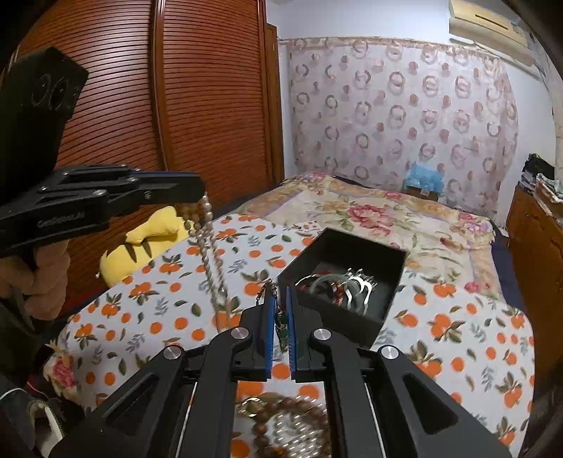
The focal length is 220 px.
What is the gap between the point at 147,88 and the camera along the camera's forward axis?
610 mm

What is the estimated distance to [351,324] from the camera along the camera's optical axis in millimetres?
205

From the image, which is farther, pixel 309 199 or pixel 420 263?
pixel 309 199

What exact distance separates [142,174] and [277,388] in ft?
0.73

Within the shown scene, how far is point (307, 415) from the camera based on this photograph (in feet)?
0.50

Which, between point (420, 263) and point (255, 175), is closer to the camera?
point (420, 263)

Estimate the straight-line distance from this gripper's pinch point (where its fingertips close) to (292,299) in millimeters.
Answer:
27

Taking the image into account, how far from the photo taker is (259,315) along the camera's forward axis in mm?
94

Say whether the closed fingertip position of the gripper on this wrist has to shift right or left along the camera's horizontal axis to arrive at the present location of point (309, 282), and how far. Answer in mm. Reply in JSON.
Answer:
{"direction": "right", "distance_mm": 38}

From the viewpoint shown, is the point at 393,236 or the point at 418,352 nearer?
the point at 418,352

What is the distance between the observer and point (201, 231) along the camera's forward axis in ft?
0.49

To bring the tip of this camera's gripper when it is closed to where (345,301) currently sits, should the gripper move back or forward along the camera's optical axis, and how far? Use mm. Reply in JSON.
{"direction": "forward", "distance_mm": 138}

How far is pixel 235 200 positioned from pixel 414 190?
4.797ft

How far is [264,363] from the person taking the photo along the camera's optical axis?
6.9 cm

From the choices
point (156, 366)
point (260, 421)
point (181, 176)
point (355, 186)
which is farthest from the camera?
point (355, 186)

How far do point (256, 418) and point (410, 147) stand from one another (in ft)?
6.89

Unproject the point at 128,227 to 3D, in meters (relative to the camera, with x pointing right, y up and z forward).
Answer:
(-0.631, 0.044, 0.740)

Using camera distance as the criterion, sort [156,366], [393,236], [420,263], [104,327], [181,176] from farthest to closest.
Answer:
[393,236]
[420,263]
[104,327]
[181,176]
[156,366]

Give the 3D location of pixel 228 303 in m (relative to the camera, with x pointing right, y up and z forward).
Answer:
(-0.071, -0.090, 0.284)

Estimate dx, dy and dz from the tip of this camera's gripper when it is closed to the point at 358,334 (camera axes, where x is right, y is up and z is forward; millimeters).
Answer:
(82, -68, 78)

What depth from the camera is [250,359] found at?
0.07 m

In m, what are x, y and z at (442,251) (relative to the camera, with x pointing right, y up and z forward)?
(0.710, -0.058, 0.754)

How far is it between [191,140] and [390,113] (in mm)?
1678

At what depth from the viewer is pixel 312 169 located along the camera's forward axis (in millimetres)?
2256

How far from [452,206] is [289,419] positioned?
2.14 metres

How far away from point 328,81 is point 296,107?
0.46 m

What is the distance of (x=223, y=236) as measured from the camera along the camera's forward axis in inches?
16.95
